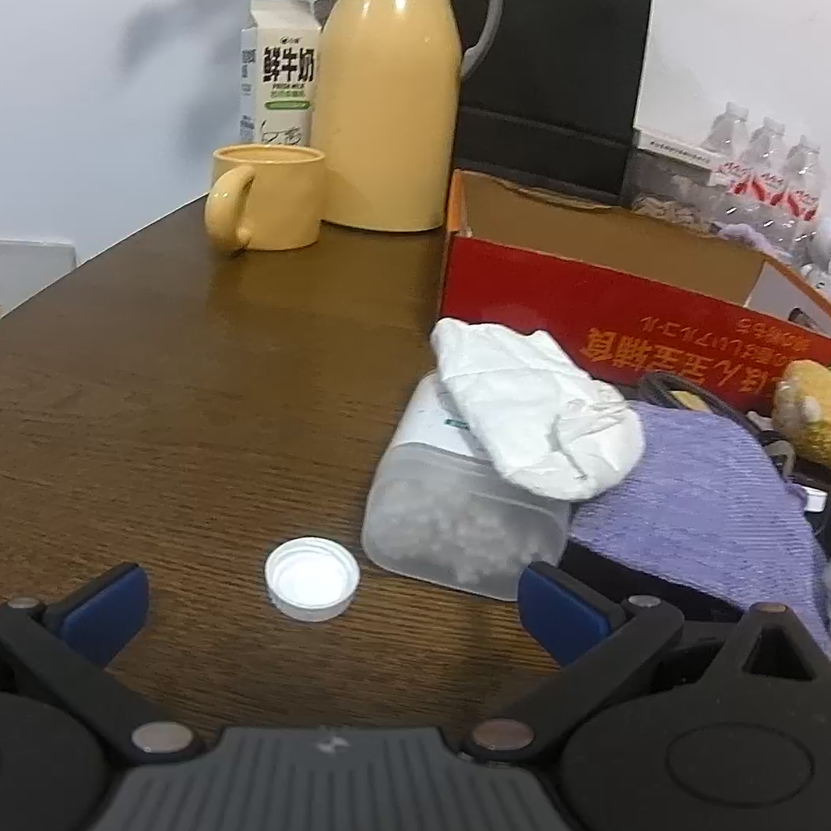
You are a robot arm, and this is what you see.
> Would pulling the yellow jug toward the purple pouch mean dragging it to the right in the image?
yes
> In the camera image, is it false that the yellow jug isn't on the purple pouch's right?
no
